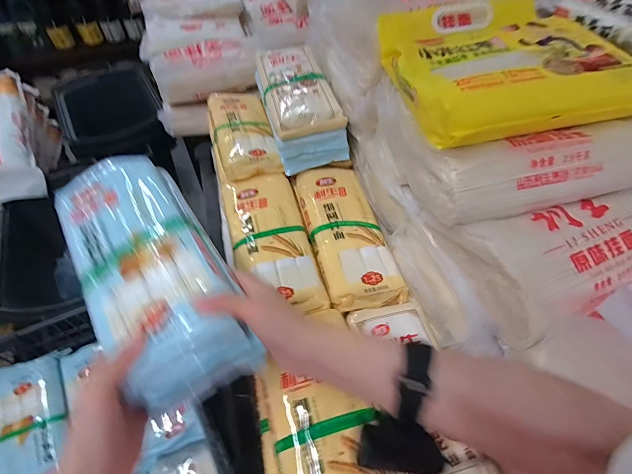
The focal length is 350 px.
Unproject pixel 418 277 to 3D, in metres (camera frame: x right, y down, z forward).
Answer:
(0.139, 0.055, 0.473)

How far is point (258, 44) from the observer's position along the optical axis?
0.803 m

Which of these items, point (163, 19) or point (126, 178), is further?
point (163, 19)

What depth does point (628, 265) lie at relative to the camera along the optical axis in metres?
0.371

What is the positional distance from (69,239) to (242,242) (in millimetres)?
215

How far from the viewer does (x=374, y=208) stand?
0.575 meters

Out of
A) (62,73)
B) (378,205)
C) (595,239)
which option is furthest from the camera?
(62,73)

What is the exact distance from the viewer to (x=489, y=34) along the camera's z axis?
0.450 meters

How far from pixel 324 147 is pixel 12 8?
8.073 feet

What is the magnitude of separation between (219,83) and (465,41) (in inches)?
21.63

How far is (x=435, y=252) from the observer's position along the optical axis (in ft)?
1.429

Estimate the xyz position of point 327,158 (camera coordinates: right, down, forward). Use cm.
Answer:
(1.9, -13.3, 58.6)

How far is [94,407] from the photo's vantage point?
9.72 inches

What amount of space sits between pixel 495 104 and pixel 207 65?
0.662 m

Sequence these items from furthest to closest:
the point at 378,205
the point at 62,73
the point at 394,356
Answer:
1. the point at 62,73
2. the point at 378,205
3. the point at 394,356

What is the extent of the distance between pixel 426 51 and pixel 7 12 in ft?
8.543

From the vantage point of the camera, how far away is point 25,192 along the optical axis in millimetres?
1075

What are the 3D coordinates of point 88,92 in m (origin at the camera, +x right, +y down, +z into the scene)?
(-1.070, -0.677, 1.637)

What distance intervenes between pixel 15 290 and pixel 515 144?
114.8 centimetres

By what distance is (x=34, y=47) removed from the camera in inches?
79.54

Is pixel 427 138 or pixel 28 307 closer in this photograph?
pixel 427 138

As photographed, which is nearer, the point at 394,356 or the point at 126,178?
the point at 394,356

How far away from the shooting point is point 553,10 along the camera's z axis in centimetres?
51.3
